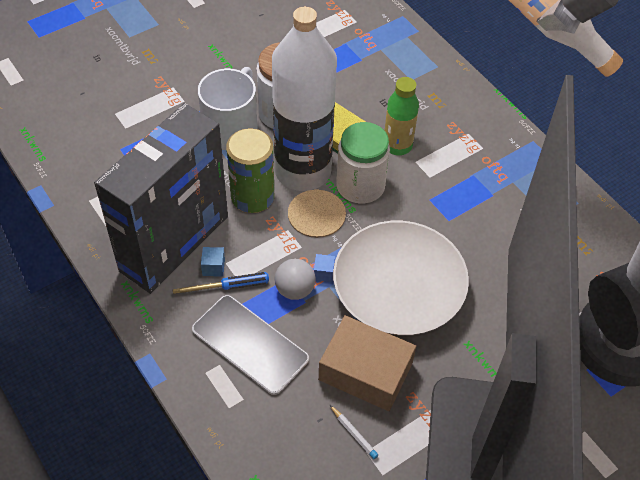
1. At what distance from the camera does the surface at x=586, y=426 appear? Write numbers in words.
One hundred twenty-four centimetres.
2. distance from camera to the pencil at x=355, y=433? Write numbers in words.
One hundred twenty-two centimetres.
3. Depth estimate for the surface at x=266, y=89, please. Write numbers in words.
One hundred forty-five centimetres.
